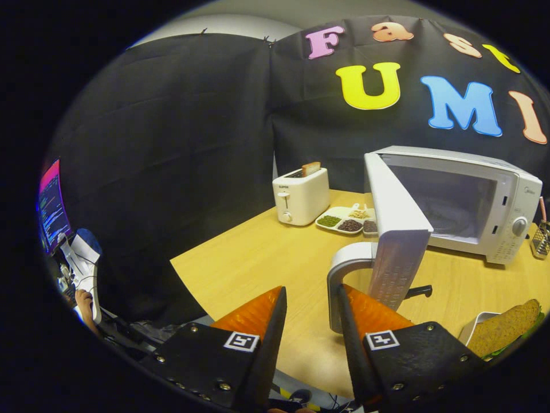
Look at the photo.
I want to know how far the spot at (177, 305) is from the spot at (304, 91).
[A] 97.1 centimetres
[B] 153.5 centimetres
[B] 153.5 centimetres
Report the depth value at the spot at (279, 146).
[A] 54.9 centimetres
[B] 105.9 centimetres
[B] 105.9 centimetres
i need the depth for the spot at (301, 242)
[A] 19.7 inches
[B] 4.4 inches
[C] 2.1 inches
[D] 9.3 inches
[A] 19.7 inches
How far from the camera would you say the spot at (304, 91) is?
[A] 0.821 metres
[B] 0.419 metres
[A] 0.821 metres
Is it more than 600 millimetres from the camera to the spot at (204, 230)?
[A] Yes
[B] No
[A] Yes
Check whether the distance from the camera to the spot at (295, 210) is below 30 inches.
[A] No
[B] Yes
[B] Yes
